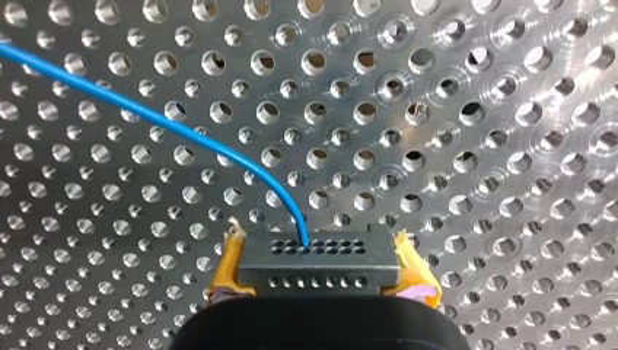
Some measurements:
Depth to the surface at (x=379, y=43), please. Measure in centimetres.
16.1 centimetres
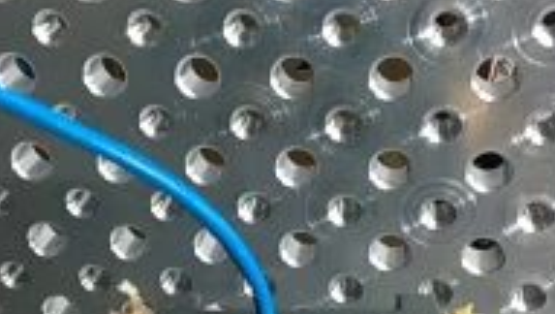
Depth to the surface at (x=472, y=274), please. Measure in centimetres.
19.1 centimetres
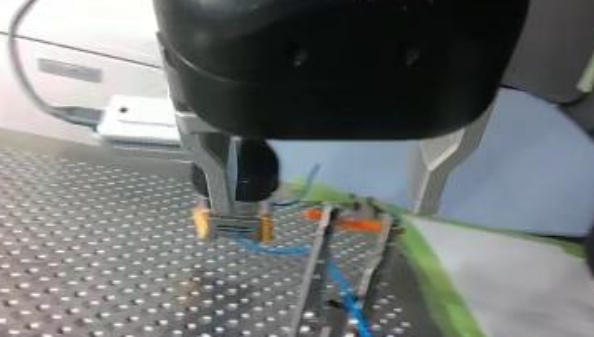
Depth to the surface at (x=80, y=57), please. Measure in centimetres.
102.3 centimetres
